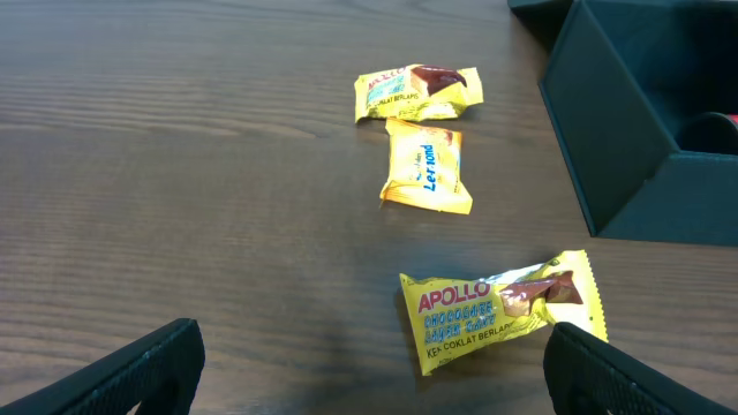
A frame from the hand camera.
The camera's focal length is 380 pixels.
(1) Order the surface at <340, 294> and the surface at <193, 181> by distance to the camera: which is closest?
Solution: surface at <340, 294>
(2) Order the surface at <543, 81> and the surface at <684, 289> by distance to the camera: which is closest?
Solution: surface at <684, 289>
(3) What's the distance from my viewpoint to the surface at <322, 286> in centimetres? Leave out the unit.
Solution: 22.6
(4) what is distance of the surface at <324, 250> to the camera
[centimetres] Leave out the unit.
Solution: 24.1
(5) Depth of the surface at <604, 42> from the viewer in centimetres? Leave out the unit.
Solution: 25.2
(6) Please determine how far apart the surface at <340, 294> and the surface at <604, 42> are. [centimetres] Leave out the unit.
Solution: 24.4
